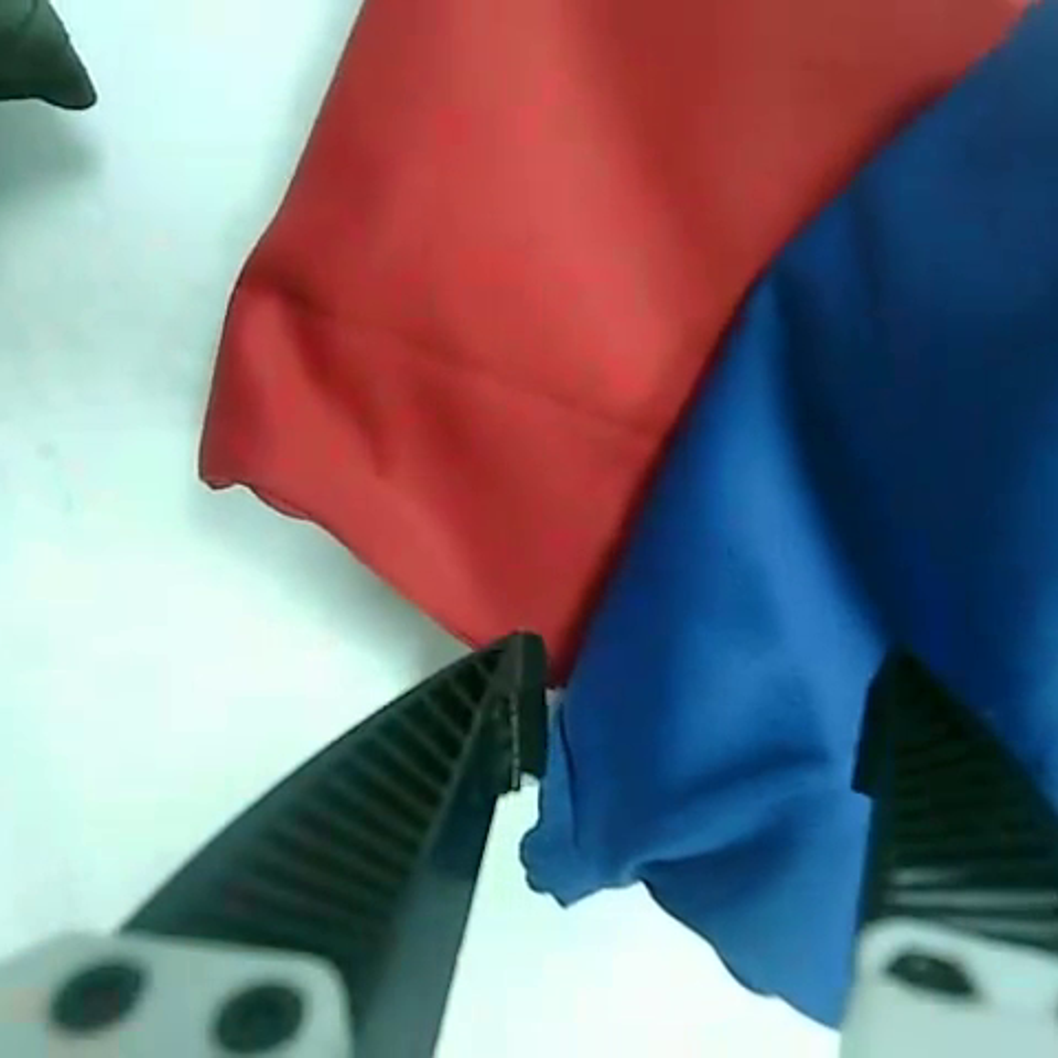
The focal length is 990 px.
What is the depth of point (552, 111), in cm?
16.0
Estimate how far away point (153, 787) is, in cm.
21.3
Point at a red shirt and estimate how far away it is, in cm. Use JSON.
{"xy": [536, 265], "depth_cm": 16.1}
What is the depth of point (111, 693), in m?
0.207
